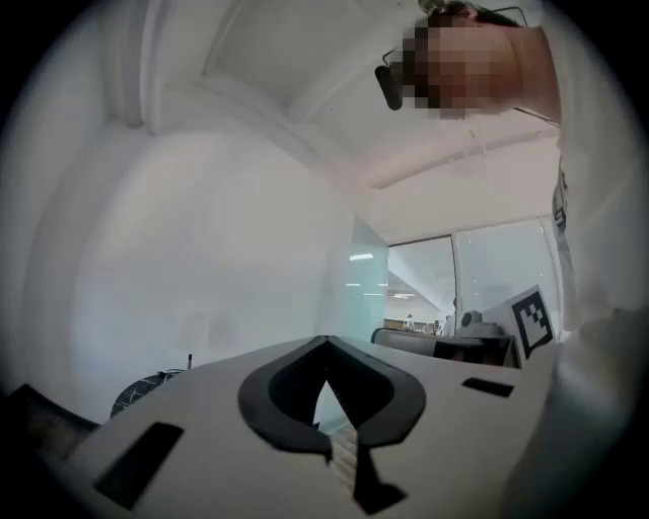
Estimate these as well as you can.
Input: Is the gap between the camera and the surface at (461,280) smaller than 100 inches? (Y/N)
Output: Y.
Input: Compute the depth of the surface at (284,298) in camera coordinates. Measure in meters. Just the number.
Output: 1.095
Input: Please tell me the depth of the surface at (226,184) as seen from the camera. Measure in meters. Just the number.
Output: 0.876
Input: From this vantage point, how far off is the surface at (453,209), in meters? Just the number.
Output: 1.517
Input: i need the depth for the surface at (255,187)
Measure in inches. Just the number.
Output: 40.0
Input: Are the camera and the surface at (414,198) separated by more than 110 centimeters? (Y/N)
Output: Y.
